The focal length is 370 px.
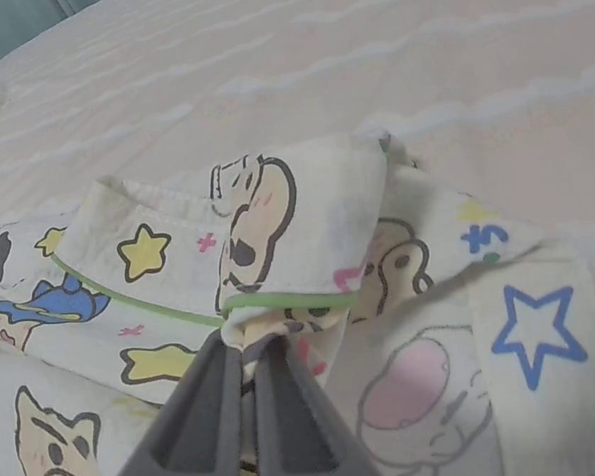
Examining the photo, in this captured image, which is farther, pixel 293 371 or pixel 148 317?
pixel 148 317

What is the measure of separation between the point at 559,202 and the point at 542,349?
0.059 meters

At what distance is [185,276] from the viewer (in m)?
0.123

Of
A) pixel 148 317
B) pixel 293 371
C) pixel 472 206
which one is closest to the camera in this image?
pixel 293 371

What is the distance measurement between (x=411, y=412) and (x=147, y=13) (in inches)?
26.52

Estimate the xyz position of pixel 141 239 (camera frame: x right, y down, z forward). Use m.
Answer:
(-0.059, 0.002, 0.135)

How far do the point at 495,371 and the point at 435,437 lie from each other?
0.022m

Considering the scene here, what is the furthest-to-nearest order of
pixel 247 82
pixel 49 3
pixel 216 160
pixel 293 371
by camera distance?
pixel 49 3 → pixel 247 82 → pixel 216 160 → pixel 293 371

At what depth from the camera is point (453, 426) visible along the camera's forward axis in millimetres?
91

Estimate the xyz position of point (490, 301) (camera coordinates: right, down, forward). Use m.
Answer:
(0.052, 0.019, 0.099)

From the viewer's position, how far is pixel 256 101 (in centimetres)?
21.3

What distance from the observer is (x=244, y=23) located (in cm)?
31.0

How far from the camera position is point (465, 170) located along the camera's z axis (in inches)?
5.47

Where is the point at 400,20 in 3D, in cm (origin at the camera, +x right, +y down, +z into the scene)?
(7.4, -14.1, 21.8)

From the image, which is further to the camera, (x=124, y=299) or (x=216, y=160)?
(x=216, y=160)

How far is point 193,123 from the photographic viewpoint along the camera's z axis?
0.732 ft

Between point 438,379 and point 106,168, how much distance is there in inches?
9.00

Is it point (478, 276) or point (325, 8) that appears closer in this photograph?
point (478, 276)

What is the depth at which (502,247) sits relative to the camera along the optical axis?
0.095 m

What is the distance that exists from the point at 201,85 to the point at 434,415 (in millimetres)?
252

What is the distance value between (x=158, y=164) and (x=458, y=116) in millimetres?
167

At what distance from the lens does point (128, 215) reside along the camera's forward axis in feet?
0.463

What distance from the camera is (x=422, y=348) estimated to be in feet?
0.346
